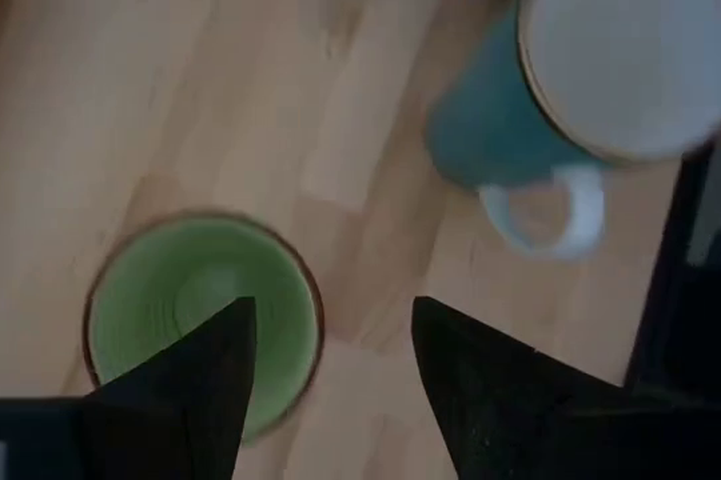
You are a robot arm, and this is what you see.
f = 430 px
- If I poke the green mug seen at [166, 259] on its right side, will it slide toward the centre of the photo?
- No.
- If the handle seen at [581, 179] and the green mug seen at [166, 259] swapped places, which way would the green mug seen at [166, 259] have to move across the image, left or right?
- Right.
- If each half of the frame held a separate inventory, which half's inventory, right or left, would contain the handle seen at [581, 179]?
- Right.
